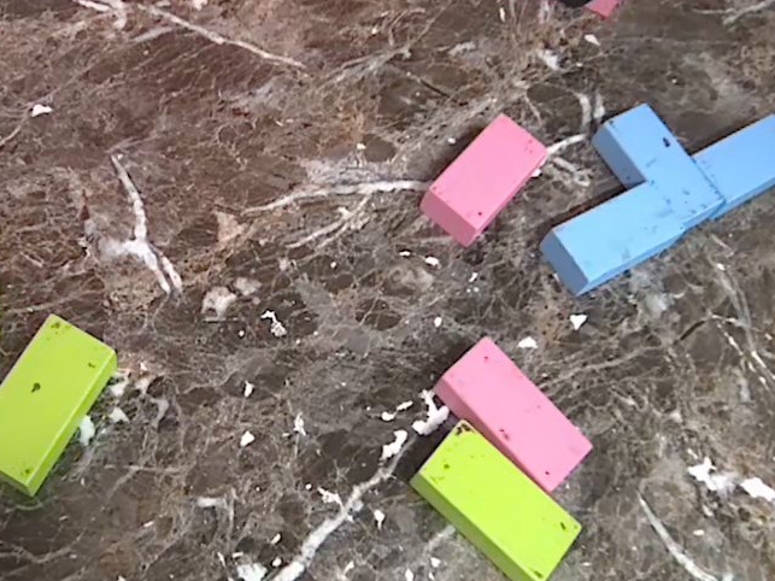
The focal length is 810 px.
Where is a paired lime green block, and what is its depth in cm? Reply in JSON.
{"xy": [473, 483], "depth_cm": 31.5}
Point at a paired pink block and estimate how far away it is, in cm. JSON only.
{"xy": [488, 393], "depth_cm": 33.3}
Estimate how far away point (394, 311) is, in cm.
35.8
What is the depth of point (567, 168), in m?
0.401
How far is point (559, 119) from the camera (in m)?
0.412
